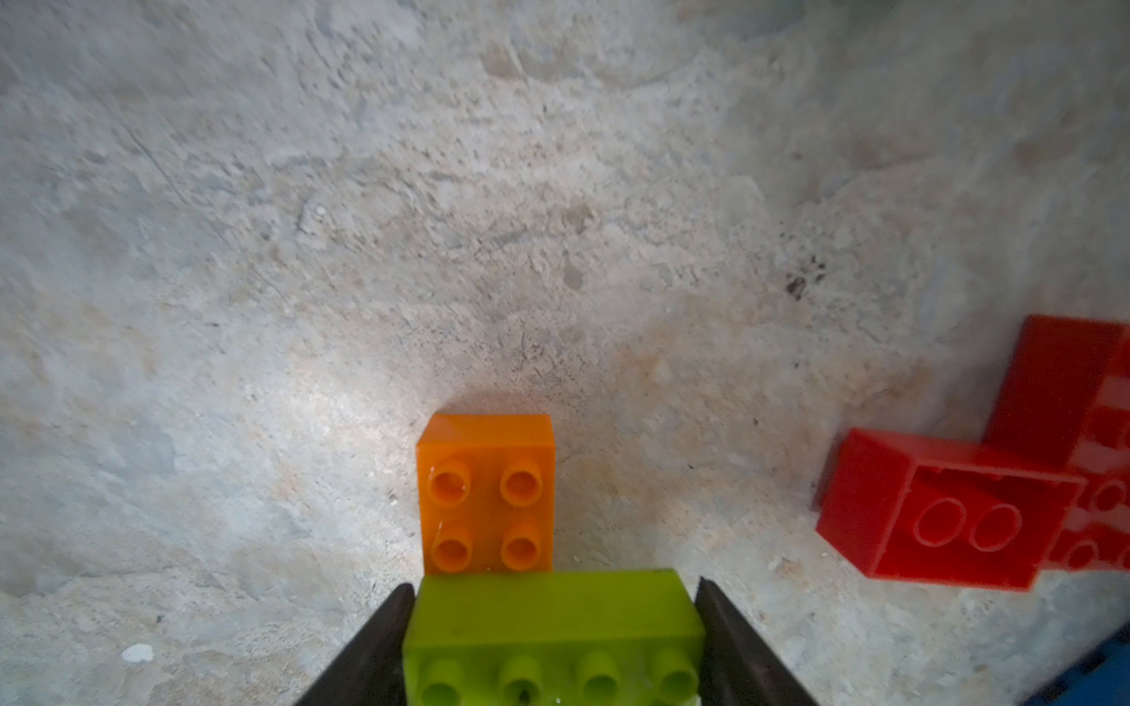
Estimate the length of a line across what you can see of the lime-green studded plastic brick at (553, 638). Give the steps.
Physical span ≈ 5.7 cm
Edges: (405, 638), (703, 638)
Span in pixels = 703 - 405 = 298 px
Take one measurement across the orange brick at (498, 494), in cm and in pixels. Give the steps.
Physical span ≈ 2.9 cm
Edges: (419, 494), (554, 494)
Span in pixels = 554 - 419 = 135 px
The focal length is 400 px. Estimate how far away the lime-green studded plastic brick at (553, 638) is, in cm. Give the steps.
Depth = focal length * physical span / span in pixels = 400 * 5.7 / 298 = 7.7 cm
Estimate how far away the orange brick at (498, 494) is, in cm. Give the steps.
Depth = focal length * physical span / span in pixels = 400 * 2.9 / 135 = 8.6 cm
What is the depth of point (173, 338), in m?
0.090
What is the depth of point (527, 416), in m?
0.098
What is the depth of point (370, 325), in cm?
9.2
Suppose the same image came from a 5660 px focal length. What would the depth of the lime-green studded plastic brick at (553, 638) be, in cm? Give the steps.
Depth = focal length * physical span / span in pixels = 5660 * 5.7 / 298 = 108.3 cm
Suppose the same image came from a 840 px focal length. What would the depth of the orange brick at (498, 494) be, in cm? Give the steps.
Depth = focal length * physical span / span in pixels = 840 * 2.9 / 135 = 18.0 cm
